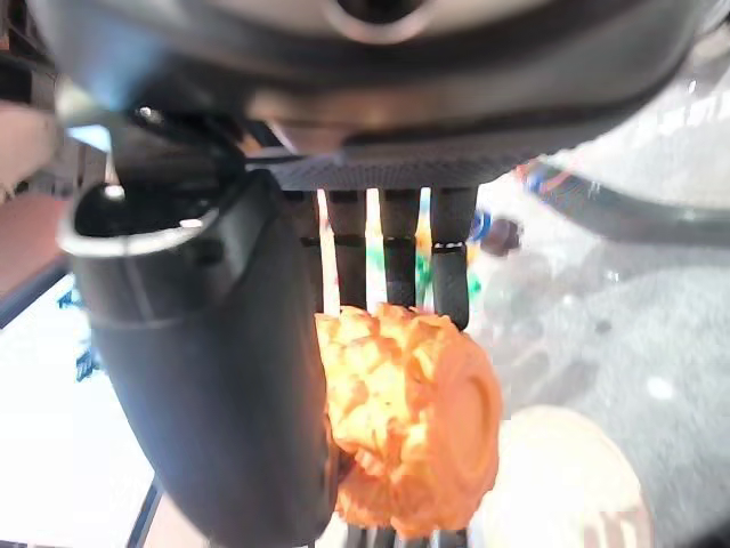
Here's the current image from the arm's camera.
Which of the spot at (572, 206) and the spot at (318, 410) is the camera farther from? the spot at (572, 206)
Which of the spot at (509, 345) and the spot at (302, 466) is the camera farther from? the spot at (509, 345)
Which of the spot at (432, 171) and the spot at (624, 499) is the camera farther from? the spot at (624, 499)
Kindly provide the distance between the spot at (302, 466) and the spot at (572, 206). 47.0 cm
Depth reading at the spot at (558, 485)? 31.9 cm
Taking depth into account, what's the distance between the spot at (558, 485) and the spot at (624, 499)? 5.7 cm
